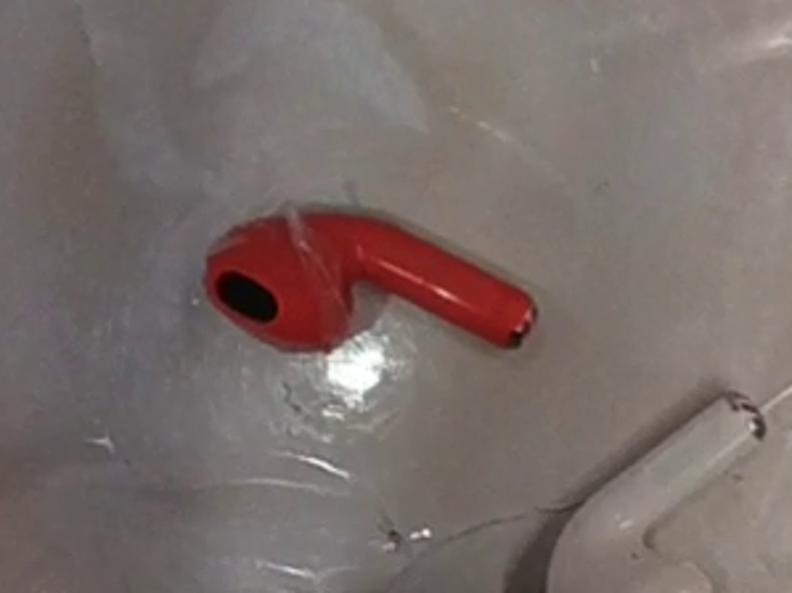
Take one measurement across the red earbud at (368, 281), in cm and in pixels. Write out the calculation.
Physical size ≈ 2.9 cm
Edges: (207, 281), (504, 281)
Size in the image = 504 − 207 = 297 px
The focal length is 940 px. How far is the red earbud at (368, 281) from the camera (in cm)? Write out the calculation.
Depth = focal length × physical size ÷ size in the image = 940 × 2.9 ÷ 297 = 9.2 cm
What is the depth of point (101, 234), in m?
0.098
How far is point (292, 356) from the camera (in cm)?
9.8
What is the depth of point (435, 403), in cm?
9.7
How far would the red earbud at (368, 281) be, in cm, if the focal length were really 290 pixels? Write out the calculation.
Depth = focal length × physical size ÷ size in the image = 290 × 2.9 ÷ 297 = 2.8 cm
